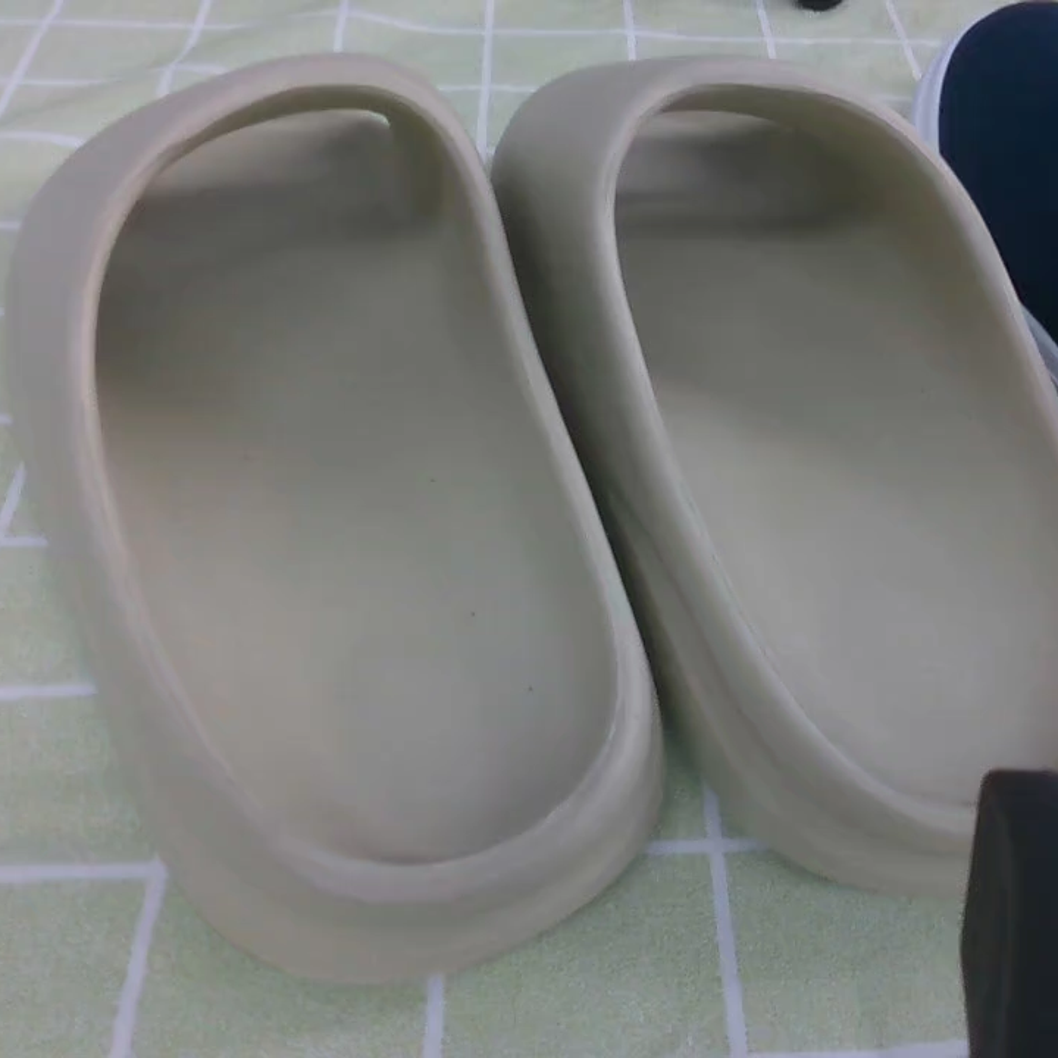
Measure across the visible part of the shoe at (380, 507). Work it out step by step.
Real size ≈ 9.0 cm
Edges: (74, 609), (569, 445)
Size in the image = √((569 − 74)² + (609 − 445)²) = 521 px
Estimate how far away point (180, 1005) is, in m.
0.209
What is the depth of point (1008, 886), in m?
0.097
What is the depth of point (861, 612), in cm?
25.2
